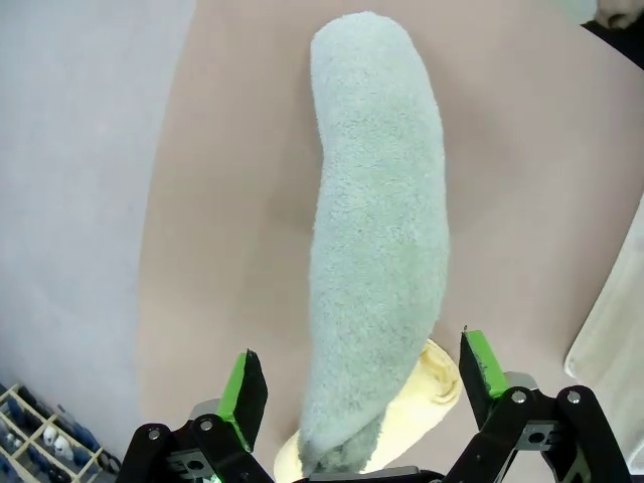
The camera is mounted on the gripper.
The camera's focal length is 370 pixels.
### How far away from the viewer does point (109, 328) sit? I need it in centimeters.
Maybe 159.5 centimeters.

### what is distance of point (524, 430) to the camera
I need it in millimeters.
Estimated at 82 millimeters.

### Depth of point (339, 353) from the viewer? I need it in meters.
I'd say 0.118 meters.

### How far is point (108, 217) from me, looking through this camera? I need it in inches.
Looks like 53.8 inches.

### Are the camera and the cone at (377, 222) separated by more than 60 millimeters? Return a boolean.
True

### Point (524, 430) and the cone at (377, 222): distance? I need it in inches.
Roughly 3.6 inches in a straight line.

